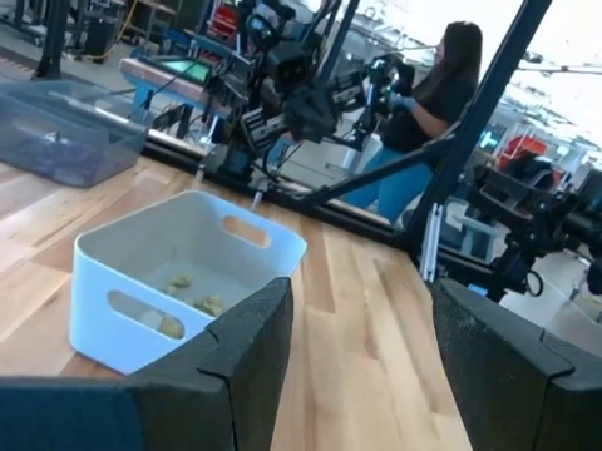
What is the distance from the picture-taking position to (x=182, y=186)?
2.187 ft

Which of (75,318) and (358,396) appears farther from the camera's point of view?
(358,396)

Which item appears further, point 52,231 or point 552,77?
point 552,77

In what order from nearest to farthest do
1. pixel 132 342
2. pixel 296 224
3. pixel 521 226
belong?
pixel 132 342, pixel 296 224, pixel 521 226

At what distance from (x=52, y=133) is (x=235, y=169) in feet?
0.97

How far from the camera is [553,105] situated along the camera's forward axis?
12.313ft

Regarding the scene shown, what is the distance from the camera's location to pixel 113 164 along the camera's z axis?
22.76 inches

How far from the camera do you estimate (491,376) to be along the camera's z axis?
7.3 centimetres

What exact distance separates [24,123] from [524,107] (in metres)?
4.34

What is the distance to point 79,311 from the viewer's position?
28.0cm

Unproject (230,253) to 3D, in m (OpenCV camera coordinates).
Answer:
(-0.073, 0.029, 0.430)

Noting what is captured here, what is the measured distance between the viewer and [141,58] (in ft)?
5.68

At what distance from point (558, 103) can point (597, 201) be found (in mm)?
3771

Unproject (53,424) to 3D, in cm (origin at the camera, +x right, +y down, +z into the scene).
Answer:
(-2.1, 1.7, 3.6)

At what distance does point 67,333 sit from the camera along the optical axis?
1.033 feet

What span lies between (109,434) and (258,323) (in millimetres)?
41

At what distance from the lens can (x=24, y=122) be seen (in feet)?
1.61
